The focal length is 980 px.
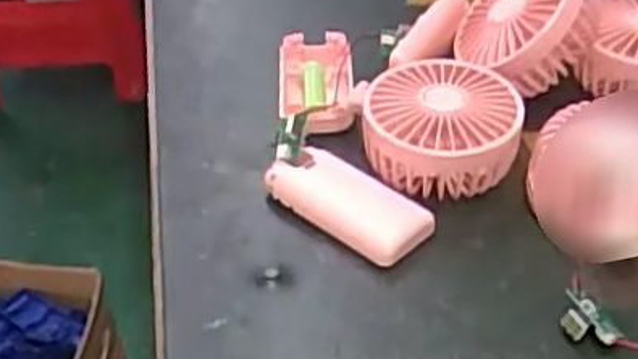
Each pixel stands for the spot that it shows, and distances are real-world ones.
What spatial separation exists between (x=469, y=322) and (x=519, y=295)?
3.3cm

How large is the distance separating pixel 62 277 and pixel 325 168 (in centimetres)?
70.2

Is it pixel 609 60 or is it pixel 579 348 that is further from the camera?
pixel 609 60

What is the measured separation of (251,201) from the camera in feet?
1.781

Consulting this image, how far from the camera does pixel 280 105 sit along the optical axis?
604 millimetres

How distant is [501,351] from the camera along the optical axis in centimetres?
45.8

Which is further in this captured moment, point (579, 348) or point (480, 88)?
point (480, 88)

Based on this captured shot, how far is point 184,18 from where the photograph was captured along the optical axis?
68.4 centimetres

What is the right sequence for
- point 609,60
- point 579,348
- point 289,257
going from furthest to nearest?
point 609,60, point 289,257, point 579,348

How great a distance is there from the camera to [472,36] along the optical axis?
617mm

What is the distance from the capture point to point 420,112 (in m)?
0.541

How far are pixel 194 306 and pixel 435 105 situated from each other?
0.573ft

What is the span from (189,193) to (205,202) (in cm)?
1.6

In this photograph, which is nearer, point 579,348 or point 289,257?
point 579,348

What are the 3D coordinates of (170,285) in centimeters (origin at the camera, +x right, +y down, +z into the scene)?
(-7.4, 5.3, 49.4)

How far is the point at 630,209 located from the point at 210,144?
0.786 ft

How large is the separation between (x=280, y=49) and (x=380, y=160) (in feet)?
0.419

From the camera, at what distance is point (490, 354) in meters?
0.456

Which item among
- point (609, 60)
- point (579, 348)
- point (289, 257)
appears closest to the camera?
point (579, 348)

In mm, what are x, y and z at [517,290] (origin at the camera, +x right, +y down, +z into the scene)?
(100, 56, 491)

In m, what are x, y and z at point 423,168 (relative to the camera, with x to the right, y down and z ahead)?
(0.057, -0.006, 0.530)

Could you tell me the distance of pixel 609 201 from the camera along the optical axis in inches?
19.62

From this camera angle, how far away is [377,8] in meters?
0.819
